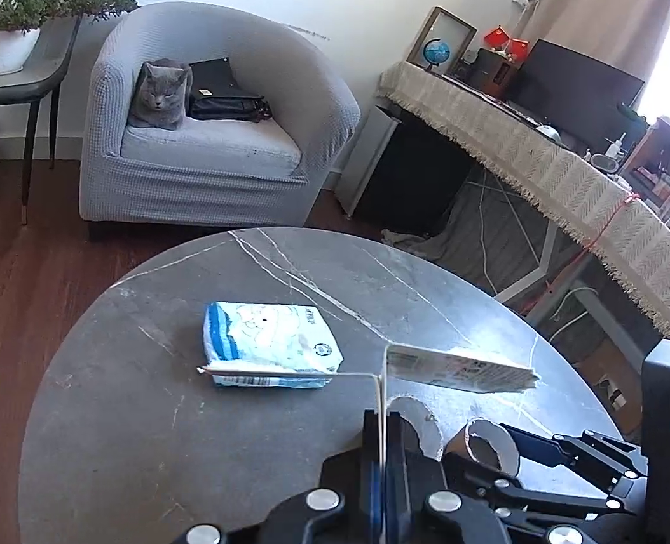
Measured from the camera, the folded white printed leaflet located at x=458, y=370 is 13 cm away.
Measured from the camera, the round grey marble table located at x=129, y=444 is 16 cm away.
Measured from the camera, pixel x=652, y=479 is 10 cm away.
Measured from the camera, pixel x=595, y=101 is 113 cm away.
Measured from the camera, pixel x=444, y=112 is 127 cm away.
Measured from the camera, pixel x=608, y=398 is 96 cm away.
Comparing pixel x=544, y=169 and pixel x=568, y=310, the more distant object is pixel x=568, y=310.
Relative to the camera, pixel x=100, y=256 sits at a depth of 96 cm.
